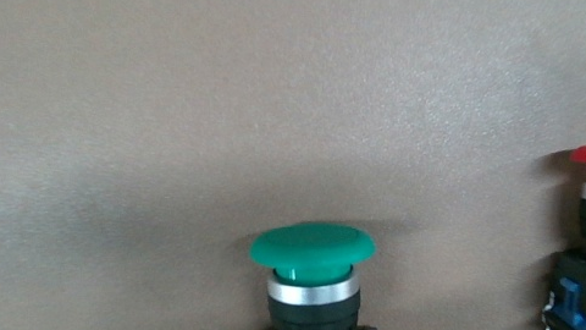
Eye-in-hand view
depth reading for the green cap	138 millimeters.
